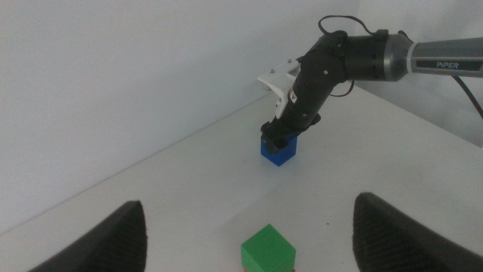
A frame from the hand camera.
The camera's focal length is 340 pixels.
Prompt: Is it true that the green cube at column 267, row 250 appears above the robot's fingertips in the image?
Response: No.

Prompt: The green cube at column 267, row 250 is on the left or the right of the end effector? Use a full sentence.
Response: With respect to the fingers, the green cube at column 267, row 250 is located on the right.

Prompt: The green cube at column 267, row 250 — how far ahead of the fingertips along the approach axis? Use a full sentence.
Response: In the pointing direction, the distance still to close between the jaws and the green cube at column 267, row 250 is 9.7 inches.

